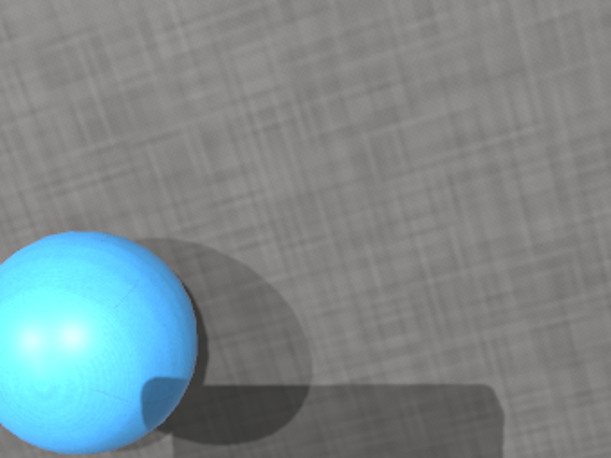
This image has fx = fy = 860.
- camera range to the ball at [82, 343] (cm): 19.0
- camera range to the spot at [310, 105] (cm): 22.7
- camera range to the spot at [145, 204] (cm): 23.8
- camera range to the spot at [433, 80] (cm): 22.3
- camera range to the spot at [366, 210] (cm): 23.2
